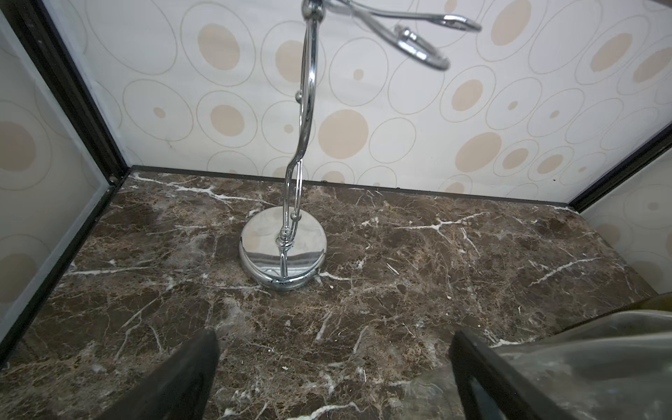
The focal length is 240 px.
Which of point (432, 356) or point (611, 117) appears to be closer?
point (432, 356)

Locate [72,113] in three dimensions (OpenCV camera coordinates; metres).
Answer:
(-0.406, -0.139, 0.365)

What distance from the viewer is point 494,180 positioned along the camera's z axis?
24.79 inches

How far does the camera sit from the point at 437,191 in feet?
2.048

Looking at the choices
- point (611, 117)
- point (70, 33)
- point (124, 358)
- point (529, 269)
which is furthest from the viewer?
point (611, 117)

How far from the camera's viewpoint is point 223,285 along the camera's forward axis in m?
0.340

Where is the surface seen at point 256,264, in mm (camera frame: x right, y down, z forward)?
(-114, 77, 348)

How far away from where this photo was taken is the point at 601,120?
0.527 meters

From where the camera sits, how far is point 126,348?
0.273 m

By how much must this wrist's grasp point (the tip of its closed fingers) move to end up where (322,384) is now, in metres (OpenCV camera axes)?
(-0.013, 0.152, 0.194)

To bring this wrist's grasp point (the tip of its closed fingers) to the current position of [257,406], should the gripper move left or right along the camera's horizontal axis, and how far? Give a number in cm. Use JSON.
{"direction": "left", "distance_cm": 8.5}

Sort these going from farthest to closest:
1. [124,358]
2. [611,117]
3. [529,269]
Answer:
[611,117], [529,269], [124,358]

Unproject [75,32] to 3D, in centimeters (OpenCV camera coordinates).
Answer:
(-35.6, -22.9, 32.4)

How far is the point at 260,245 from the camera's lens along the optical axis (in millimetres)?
368

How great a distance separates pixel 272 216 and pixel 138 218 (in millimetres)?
210

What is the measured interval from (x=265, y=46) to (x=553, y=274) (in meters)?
0.684

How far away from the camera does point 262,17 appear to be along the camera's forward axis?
33.9 centimetres

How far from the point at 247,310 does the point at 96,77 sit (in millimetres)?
409

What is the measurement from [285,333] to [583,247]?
2.368 feet

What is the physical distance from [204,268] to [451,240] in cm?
46.3

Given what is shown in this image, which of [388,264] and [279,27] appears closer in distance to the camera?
[279,27]

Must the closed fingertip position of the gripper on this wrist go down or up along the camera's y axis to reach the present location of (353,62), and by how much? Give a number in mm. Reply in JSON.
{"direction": "up", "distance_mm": 281}

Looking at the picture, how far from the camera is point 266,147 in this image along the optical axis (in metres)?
0.485

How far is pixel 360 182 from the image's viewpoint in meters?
0.577

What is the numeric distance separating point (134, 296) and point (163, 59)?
32.5 centimetres

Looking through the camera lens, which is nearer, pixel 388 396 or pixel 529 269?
pixel 388 396

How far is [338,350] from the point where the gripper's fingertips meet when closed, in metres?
0.257
